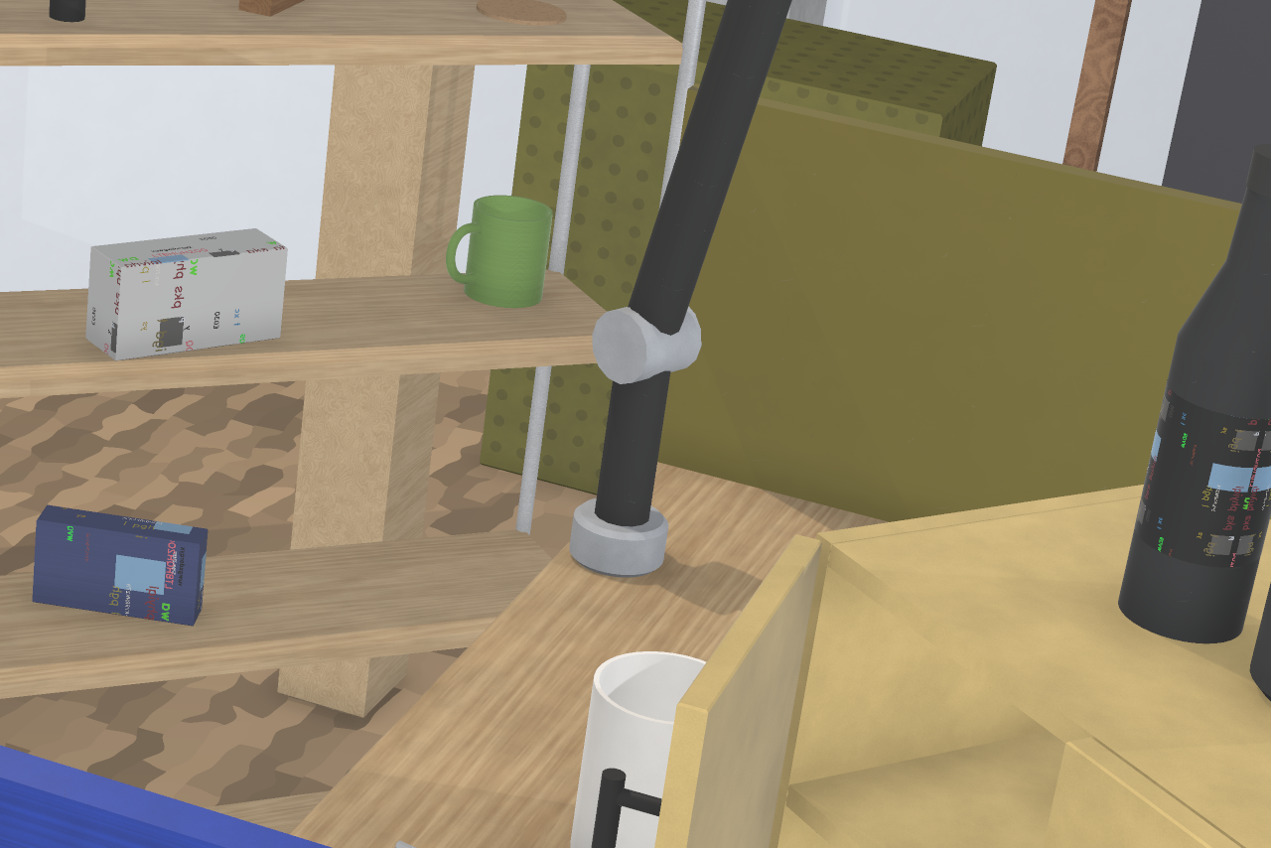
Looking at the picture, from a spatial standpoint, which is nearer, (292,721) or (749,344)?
(749,344)

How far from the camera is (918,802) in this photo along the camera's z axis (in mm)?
1364

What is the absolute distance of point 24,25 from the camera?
7.754 ft

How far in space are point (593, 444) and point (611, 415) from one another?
6.601ft

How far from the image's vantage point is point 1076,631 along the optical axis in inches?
49.53

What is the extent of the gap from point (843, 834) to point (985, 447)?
725 millimetres

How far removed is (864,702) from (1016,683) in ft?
0.575

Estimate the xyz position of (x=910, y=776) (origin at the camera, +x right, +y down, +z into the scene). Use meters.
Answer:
(0.142, 0.181, 1.388)

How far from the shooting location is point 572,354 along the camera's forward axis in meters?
2.677

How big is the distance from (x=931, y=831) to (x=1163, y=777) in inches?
8.73

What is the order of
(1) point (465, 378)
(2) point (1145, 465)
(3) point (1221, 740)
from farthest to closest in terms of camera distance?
(1) point (465, 378) > (2) point (1145, 465) > (3) point (1221, 740)

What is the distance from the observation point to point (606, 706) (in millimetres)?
1502

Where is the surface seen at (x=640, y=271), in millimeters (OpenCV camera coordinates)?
(4, -104, 1836)

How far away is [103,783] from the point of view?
3.280 feet

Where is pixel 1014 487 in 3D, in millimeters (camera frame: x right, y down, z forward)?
(283, 47, 2013)

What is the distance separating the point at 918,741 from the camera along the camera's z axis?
1402 mm

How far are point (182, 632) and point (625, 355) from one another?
3.207 ft

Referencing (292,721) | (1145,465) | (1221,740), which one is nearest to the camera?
(1221,740)

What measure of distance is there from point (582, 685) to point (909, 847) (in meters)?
0.460

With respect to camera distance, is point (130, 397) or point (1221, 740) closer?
point (1221, 740)

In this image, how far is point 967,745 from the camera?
1424 mm

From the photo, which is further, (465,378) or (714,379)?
(465,378)

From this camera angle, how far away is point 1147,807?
3.664ft
